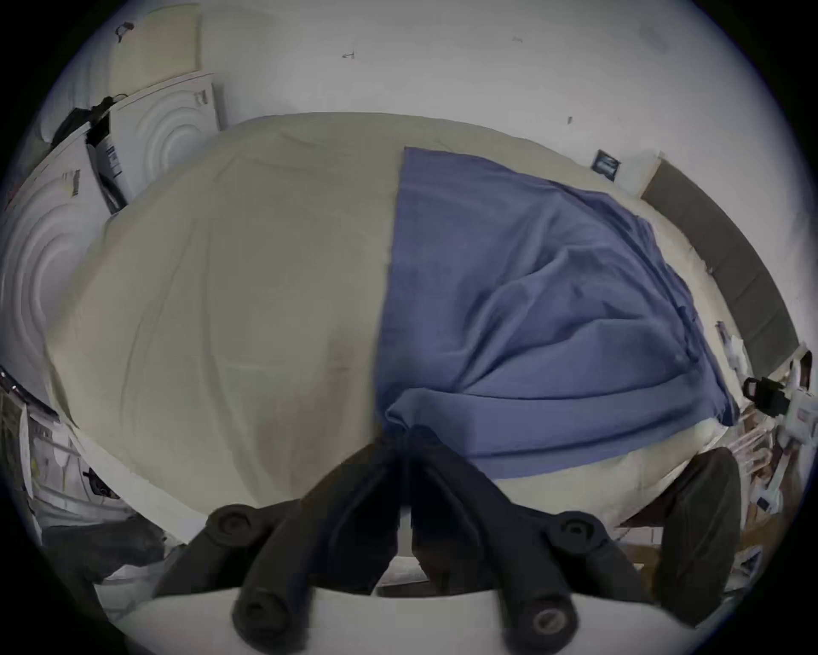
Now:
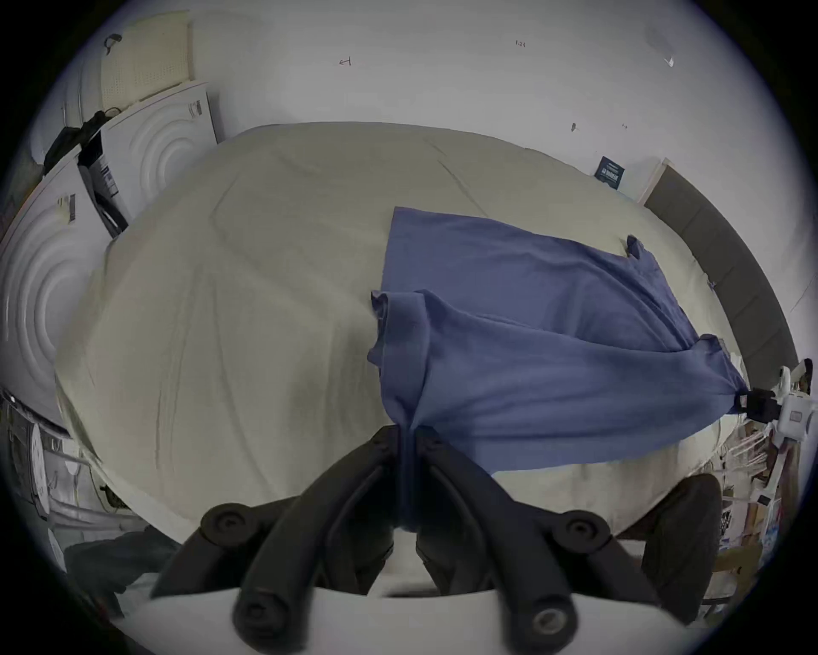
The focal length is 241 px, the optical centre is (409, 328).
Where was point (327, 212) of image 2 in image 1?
[326, 171]
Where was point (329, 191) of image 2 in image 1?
[328, 157]
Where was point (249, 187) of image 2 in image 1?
[251, 158]
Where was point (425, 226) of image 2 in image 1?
[421, 181]
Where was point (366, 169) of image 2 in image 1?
[364, 143]
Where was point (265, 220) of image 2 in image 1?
[265, 180]
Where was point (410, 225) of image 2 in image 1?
[407, 181]
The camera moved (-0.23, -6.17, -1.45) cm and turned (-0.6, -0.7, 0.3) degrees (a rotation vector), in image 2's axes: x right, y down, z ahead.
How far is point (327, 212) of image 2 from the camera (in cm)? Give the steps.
Match in image 1: (326, 171)
Lens distortion: too large to triangulate
Depth by eye ≈ 28.8 cm
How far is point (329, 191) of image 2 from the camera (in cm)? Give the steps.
Match in image 1: (328, 157)
Lens distortion: too large to triangulate
Depth by eye ≈ 32.0 cm
